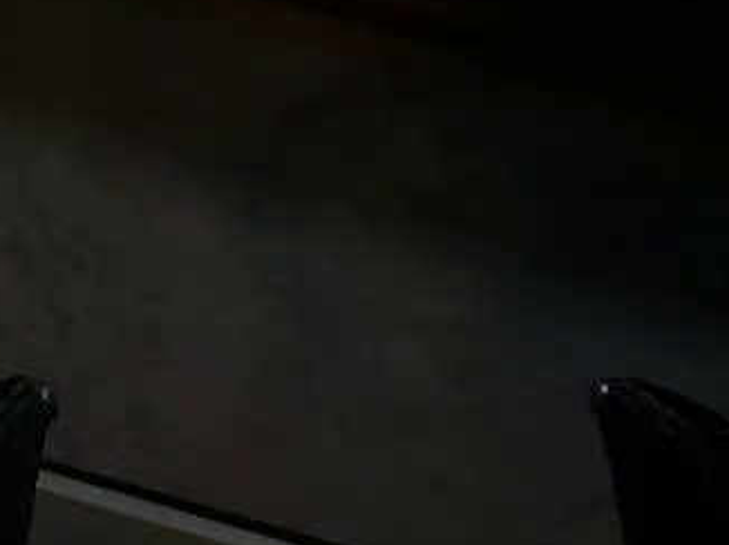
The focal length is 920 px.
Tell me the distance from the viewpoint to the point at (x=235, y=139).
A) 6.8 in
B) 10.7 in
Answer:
A
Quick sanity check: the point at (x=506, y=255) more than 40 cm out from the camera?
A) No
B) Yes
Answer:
A
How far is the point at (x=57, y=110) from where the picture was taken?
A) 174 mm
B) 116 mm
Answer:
A
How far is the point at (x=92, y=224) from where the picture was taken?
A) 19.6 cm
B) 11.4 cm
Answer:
A
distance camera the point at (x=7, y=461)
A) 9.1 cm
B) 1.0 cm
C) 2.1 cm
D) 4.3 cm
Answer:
A
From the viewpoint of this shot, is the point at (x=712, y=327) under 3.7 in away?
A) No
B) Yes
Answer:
A
